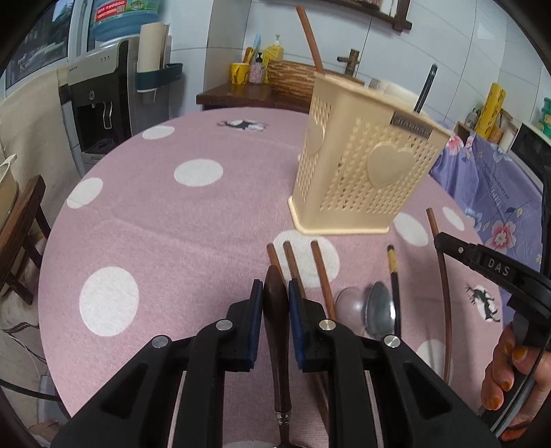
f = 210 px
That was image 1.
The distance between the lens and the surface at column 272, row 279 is 12.4 cm.
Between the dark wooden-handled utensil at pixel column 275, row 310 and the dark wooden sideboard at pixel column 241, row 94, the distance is 75.2 cm.
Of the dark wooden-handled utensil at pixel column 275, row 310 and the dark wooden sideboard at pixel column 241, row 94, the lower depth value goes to the dark wooden-handled utensil.
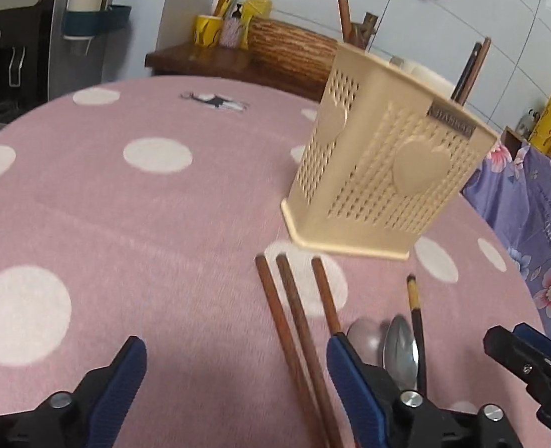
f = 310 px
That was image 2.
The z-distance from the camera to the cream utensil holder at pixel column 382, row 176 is 21.2 cm.
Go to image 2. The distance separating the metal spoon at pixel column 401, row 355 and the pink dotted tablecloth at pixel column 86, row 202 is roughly 25.9 cm.
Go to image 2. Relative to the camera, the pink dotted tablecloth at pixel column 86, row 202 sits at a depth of 20.7 cm.
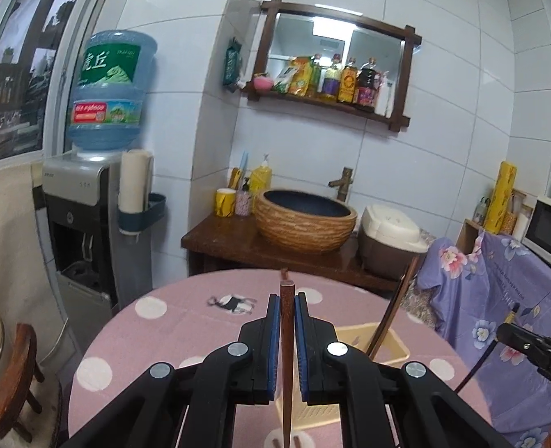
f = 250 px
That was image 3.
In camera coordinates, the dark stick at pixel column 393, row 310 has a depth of 30.2 cm.
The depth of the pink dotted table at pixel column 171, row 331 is 42.2 cm.
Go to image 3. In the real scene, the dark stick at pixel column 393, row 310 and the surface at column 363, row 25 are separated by 122.6 cm, point to point.
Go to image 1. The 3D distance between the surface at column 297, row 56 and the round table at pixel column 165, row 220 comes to 105.6 cm.
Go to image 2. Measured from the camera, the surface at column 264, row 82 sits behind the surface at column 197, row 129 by 31.6 cm.
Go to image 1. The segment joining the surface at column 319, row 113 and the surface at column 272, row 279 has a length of 13.9 cm.
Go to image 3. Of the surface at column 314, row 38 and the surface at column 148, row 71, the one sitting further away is the surface at column 314, row 38.
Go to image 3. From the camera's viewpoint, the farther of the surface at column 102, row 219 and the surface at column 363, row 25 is the surface at column 363, row 25.
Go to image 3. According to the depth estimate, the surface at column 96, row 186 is 54.2 cm from the camera.
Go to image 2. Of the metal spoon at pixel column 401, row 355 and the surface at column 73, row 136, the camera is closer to the metal spoon at pixel column 401, row 355.
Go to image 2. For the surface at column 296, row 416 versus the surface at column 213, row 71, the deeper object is the surface at column 213, row 71.
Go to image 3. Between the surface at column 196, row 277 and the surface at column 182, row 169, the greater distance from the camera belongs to the surface at column 182, row 169.
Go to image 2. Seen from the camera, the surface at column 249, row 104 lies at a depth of 48.2 cm.
